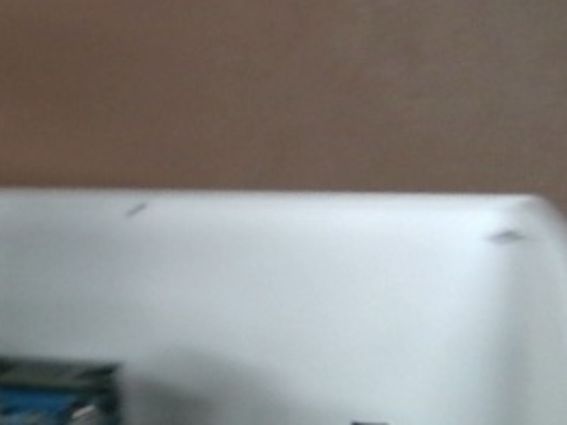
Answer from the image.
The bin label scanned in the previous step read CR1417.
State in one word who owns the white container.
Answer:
Unknown.
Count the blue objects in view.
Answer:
There is one blue object in view.
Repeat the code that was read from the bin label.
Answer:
The bin label read CR1417.
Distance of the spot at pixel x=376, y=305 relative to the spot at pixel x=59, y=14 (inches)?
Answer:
approximately 10.0 in
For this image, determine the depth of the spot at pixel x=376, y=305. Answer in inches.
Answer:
approximately 8.5 in
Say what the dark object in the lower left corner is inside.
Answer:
The white container.
